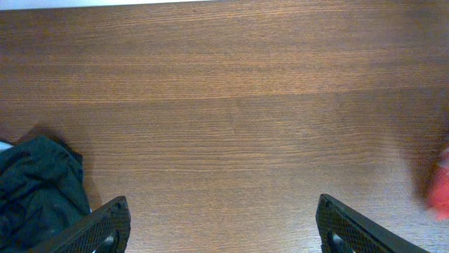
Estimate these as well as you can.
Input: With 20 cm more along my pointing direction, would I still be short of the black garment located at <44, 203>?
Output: no
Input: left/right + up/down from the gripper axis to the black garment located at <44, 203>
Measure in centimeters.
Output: left 23.3 cm / down 14.5 cm
